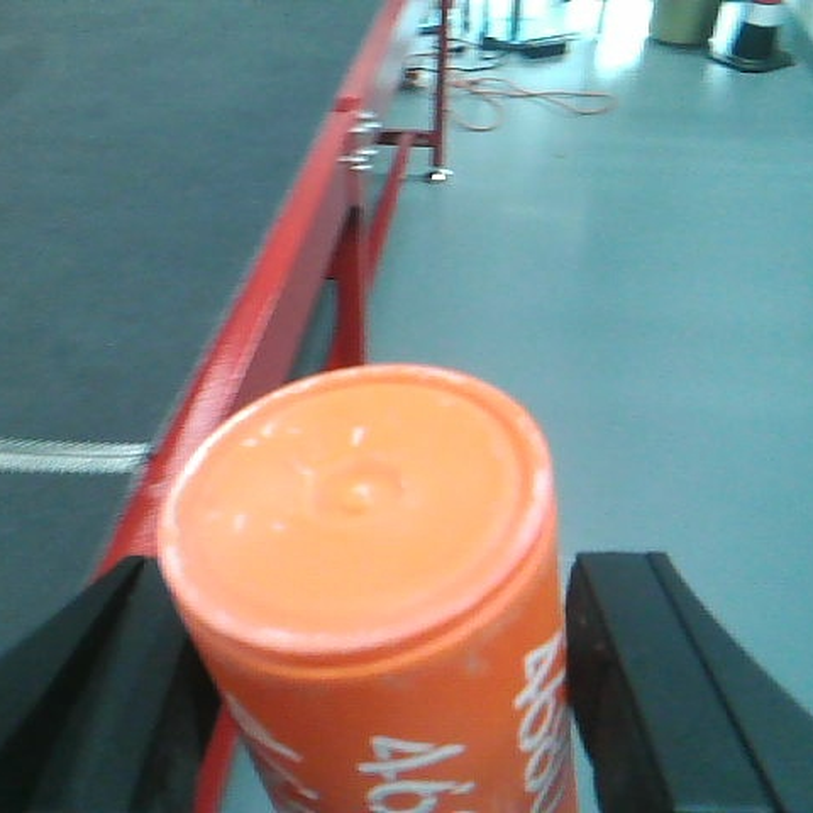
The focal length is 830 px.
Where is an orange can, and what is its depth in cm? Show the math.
Pixel: (358, 532)
Opposite edges: (180, 610), (557, 583)
Size in pixels = √((557 − 180)² + (610 − 583)²) = 378 px
True size ≈ 4.1 cm
Depth = focal length × true size ÷ size in pixels = 830 × 4.1 ÷ 378 = 9.0 cm
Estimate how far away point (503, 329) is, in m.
2.15
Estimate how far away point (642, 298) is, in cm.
224.1
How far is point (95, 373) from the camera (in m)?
0.62
